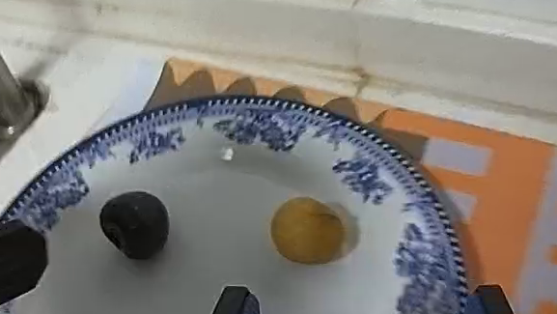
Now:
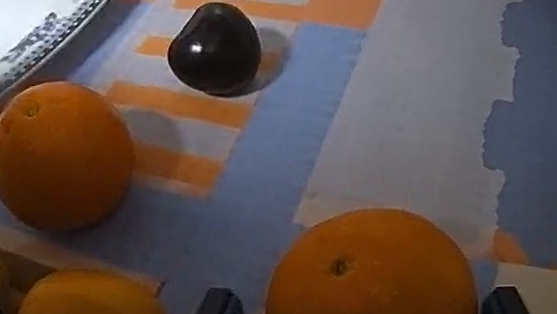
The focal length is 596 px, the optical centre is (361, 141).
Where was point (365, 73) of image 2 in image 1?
out of view
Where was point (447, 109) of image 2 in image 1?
out of view
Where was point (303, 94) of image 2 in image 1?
out of view
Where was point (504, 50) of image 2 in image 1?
out of view
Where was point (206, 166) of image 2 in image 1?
out of view
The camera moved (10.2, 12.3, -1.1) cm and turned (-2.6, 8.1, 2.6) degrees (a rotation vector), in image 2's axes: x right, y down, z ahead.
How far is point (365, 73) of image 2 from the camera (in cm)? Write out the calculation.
In image 1: out of view, so can't triangulate
Depth by eye ≈ 18.6 cm
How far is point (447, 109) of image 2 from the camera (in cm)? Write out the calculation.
In image 1: out of view, so can't triangulate
Depth by eye ≈ 17.5 cm
